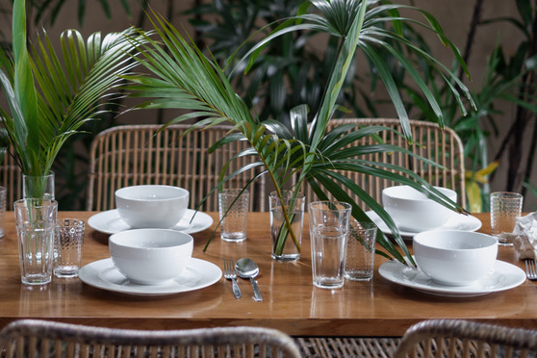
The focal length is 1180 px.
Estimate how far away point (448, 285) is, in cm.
213.5
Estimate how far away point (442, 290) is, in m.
2.100
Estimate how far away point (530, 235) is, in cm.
231.0
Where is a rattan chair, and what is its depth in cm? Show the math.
Pixel: (164, 164)
Opposite edges: (90, 160), (254, 169)
Size in pixels = √((254 − 90)² + (169 − 160)²) = 164 px
Actual size ≈ 43.7 cm
Depth = focal length × actual size / size in pixels = 1180 × 43.7 / 164 = 314.4 cm
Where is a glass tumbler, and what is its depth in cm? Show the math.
Pixel: (328, 242)
Opposite edges: (327, 288), (329, 201)
Size in pixels = √((329 − 327)² + (288 − 201)²) = 87 px
Actual size ≈ 15.9 cm
Depth = focal length × actual size / size in pixels = 1180 × 15.9 / 87 = 215.7 cm
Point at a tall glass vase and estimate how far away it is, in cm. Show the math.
Pixel: (36, 239)
Opposite edges: (36, 198), (36, 284)
Size in pixels = 284 − 198 = 86 px
Actual size ≈ 15.8 cm
Depth = focal length × actual size / size in pixels = 1180 × 15.8 / 86 = 216.8 cm
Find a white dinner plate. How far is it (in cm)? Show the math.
Pixel: (474, 289)
Opposite edges: (378, 271), (523, 281)
Size in pixels = √((523 − 378)² + (281 − 271)²) = 145 px
Actual size ≈ 26.5 cm
Depth = focal length × actual size / size in pixels = 1180 × 26.5 / 145 = 215.7 cm
